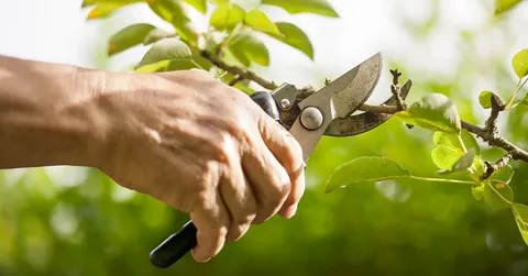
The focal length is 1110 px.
how wide would u say the metal blade at column 338, row 100 is approx. 2.6 cm
Work out how far the metal blade at column 338, row 100 is from the camera's viewpoint. approx. 76.9 cm
What is the real-world size of the pruning shears at its longest? approx. 20.8 cm
real length of the black rubber grip at column 188, row 229? approx. 13.4 cm
